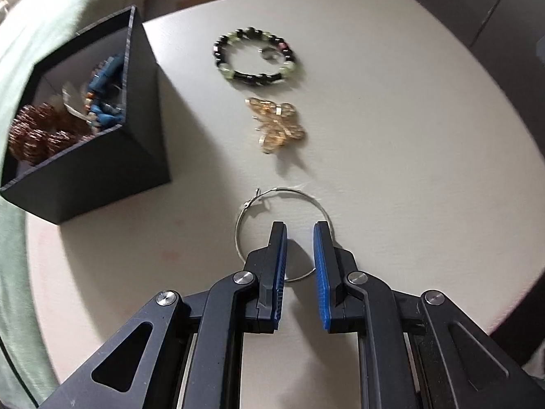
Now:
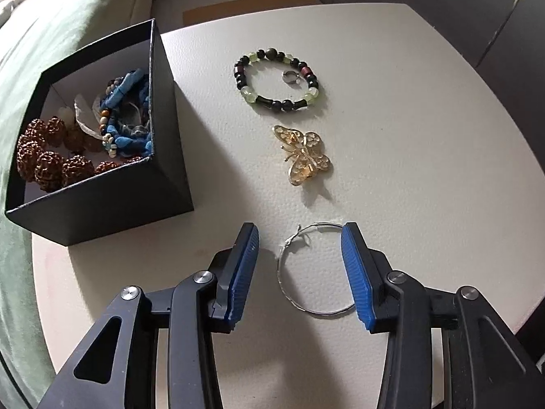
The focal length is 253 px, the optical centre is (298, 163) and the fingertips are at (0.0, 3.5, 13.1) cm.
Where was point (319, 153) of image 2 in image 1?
[293, 122]
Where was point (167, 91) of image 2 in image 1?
[148, 71]
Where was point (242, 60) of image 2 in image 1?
[221, 39]
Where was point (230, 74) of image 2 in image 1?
[210, 54]
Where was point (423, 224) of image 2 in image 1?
[404, 193]
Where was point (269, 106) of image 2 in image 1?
[245, 81]
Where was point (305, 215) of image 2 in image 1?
[277, 182]
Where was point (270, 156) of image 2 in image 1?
[245, 127]
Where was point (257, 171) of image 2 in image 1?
[232, 142]
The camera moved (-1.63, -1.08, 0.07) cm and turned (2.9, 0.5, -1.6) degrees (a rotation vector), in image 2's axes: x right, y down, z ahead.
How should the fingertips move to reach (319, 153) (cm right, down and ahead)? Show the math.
Same point in image 1: (293, 122)
Lens distortion: small
Without the rotation = (293, 122) rotated by (-2.9, -0.5, 1.6) degrees = (292, 135)
Disparity in x = 292 - 319 = -27 px
Pixels from centre = 292 - 298 = -6 px
Depth = (focal length * move right - pixels from centre * move ahead) / disparity = (253 * (-1.63) - (-6) * 0.07) / (-27) = (-412.39 - (-0.42)) / (-27) = -411.97 / (-27) = 15.3 cm
Right of the camera = (x - centre x) * depth / focal length = (319 - 298) * 15.3 / 253 = 1.3 cm
Down from the camera = (y - centre y) * depth / focal length = (153 - 163) * 15.3 / 253 = -0.6 cm
Offset = (right, down, depth) - fingertips = (1.3, -0.6, 15.3) - (0.0, 3.5, 13.1) = (1.3, -4.1, 2.2) cm
Between the fingers? no
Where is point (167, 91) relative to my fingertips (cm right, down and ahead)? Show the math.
Same point in image 1: (148, 71)
Lens distortion: too large to triangulate
Depth by eye: about 13.8 cm
Right of the camera: about -8.1 cm
Down from the camera: about -4.5 cm
Offset = (right, down, depth) - fingertips = (-8.1, -4.5, 13.8) - (0.0, 3.5, 13.1) = (-8.1, -8.0, 0.7) cm
Between the fingers? no
